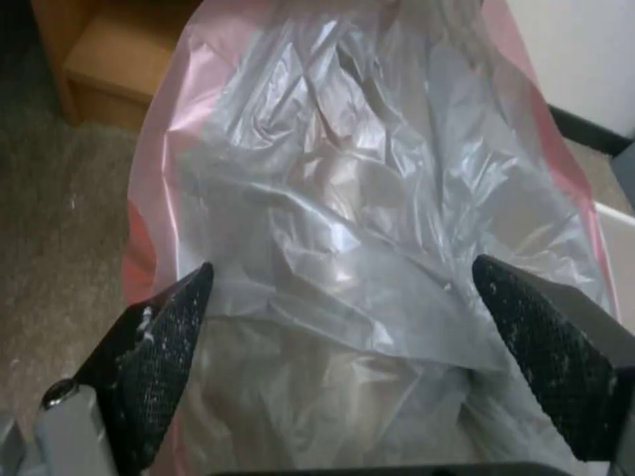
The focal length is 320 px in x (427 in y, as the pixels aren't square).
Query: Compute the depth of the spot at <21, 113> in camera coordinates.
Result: It's roughly 40.5 cm from the lens.
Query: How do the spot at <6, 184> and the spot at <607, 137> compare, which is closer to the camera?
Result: The spot at <6, 184> sits closer.
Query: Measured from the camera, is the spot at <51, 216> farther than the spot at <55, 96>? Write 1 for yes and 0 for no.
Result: 0
